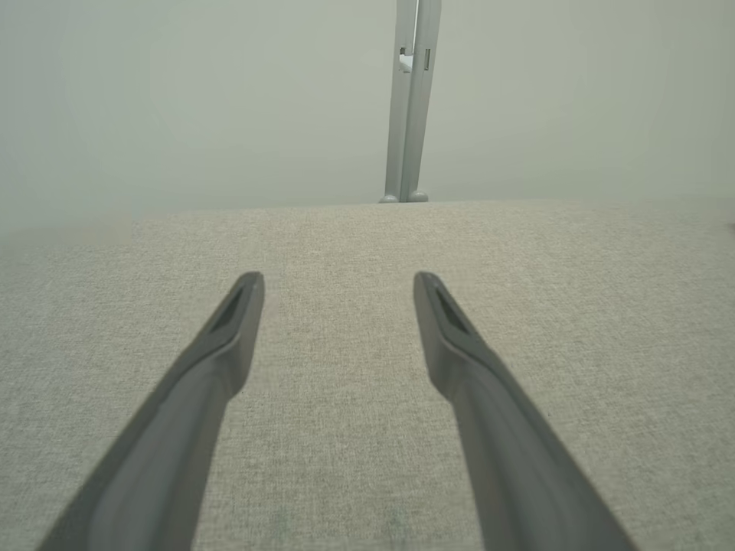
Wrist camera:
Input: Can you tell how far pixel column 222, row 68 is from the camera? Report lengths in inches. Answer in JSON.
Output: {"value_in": 22.8}
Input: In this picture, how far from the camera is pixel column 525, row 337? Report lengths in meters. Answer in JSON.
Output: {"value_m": 0.253}
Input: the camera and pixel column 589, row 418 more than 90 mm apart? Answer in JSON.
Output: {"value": true}
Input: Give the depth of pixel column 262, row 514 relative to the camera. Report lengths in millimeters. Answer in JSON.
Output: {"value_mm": 162}
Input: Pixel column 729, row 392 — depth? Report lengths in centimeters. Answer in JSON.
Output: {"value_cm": 22.8}
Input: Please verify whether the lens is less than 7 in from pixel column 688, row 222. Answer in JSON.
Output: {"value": false}
